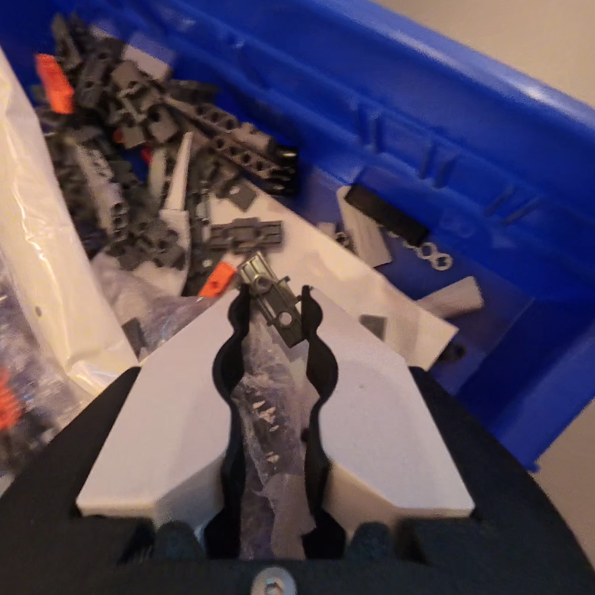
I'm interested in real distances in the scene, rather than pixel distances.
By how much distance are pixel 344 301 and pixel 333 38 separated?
0.09 metres

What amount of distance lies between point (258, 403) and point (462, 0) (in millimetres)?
188

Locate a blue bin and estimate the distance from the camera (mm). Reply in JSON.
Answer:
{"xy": [363, 85], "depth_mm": 105}

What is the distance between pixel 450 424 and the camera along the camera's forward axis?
78 mm

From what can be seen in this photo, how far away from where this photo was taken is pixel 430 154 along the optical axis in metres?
0.11

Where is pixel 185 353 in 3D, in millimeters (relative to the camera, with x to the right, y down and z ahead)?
(-30, 15, 96)

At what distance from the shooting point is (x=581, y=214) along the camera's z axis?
0.321 ft

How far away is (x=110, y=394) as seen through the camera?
3.20 inches

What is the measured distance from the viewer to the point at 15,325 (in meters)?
0.15

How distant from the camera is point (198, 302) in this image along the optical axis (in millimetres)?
166

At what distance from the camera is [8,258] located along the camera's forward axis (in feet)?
0.44

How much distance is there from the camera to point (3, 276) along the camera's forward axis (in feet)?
0.47

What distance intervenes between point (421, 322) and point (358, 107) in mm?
83

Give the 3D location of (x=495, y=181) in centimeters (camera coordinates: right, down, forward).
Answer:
(5.2, -3.0, 10.8)

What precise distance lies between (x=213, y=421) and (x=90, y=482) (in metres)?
0.03
